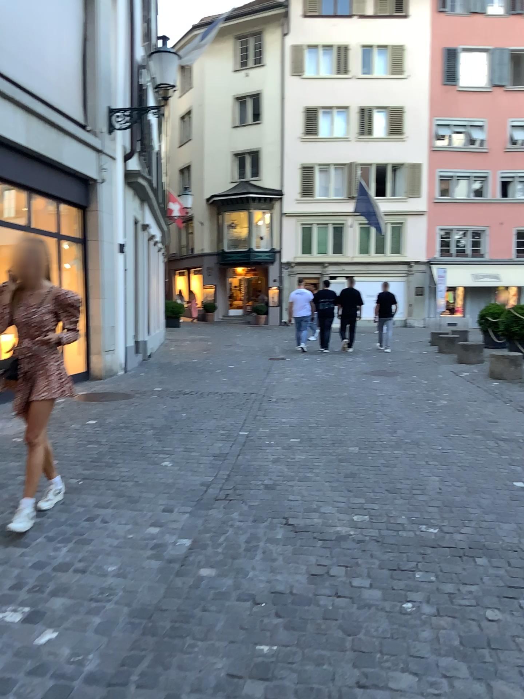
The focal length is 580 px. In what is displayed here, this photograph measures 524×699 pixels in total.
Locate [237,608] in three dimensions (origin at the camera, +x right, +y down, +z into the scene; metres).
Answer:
(-0.10, 1.15, 2.49)

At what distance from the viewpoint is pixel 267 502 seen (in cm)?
376

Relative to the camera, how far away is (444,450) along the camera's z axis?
4809mm

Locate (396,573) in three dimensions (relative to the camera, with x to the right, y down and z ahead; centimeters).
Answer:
(64, 110, 276)

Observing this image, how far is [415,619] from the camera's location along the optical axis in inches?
93.0

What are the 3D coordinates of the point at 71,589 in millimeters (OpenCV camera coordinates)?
(-869, 1134, 2648)

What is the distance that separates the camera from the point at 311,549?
121 inches

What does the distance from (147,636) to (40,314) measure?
1975 mm

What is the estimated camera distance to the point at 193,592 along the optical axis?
263 cm

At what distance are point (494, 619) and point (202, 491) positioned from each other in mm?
2111

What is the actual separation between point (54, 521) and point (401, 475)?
7.86ft

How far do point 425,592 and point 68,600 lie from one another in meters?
1.59

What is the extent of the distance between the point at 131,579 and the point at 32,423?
119cm

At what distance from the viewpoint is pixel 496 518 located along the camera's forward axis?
3.42 meters

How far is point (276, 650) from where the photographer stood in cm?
219

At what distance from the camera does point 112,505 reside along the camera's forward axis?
12.1 ft

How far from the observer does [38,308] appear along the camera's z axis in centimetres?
346
